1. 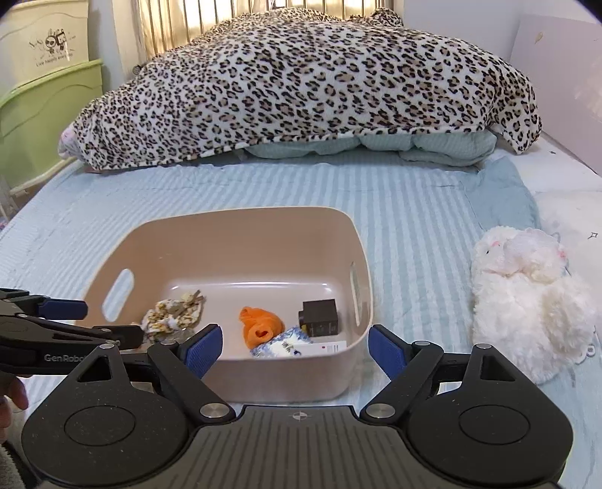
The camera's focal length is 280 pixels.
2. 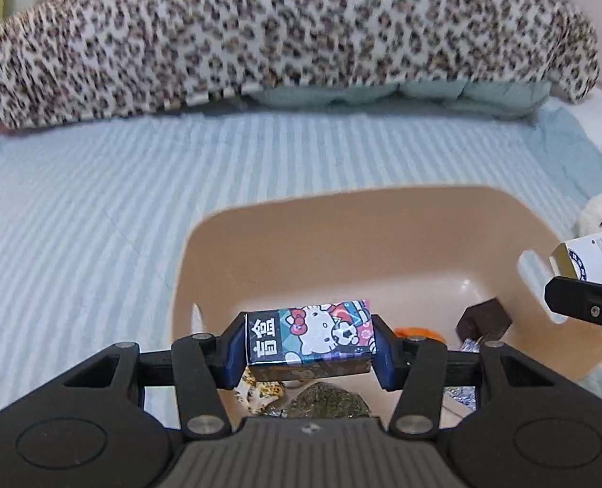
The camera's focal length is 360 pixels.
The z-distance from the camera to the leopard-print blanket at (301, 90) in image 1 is 54 cm.
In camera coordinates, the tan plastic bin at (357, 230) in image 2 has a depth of 30 cm.
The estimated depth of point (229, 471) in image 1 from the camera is 4 cm.
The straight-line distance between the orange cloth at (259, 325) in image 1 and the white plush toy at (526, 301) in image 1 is 30 cm.
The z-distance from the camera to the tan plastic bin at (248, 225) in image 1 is 34 cm.
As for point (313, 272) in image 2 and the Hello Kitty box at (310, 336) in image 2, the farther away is point (313, 272) in image 2.
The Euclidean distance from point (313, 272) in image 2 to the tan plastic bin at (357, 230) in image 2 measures 6 cm.
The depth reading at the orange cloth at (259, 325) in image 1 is 31 cm.
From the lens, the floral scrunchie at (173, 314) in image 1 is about 33 cm away.
